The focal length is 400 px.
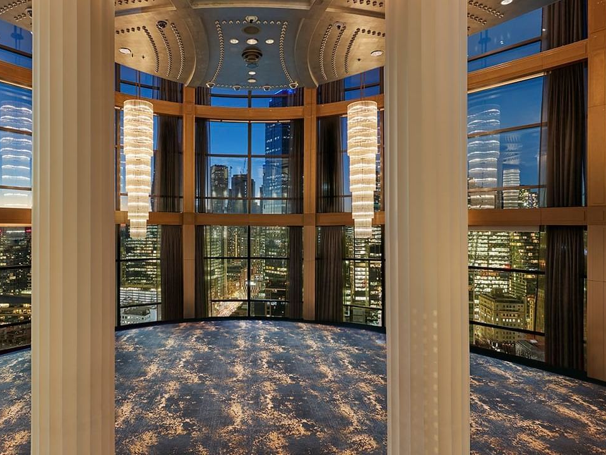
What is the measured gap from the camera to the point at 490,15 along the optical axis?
10.1 ft

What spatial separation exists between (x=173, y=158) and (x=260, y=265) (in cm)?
364

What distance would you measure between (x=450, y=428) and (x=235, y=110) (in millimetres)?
9838

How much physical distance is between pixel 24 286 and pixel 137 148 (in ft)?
13.6

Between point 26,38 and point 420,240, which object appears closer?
point 420,240

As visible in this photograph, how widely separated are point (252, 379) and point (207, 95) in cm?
729

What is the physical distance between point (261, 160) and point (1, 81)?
6.16 m

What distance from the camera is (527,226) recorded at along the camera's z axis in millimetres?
8106

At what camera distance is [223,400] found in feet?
17.7

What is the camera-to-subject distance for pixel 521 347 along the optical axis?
27.0ft

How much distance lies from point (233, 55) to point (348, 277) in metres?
7.70

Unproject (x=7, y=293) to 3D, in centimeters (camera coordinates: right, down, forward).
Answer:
(-605, 135, 730)

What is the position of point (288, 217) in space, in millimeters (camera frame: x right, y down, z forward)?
(-482, -271, 10399)

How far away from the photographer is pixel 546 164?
318 inches

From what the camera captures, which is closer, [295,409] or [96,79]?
[96,79]

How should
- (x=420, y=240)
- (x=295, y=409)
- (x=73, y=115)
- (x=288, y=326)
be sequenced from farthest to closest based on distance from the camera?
1. (x=288, y=326)
2. (x=295, y=409)
3. (x=420, y=240)
4. (x=73, y=115)

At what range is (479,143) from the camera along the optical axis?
9016 mm

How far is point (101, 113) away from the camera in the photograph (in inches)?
52.4

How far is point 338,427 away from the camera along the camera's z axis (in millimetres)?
4929

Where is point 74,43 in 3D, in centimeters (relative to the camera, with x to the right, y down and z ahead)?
(-78, -62, 125)

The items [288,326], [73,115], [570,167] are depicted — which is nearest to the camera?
[73,115]

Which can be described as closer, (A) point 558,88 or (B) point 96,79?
(B) point 96,79

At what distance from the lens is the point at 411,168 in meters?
1.55
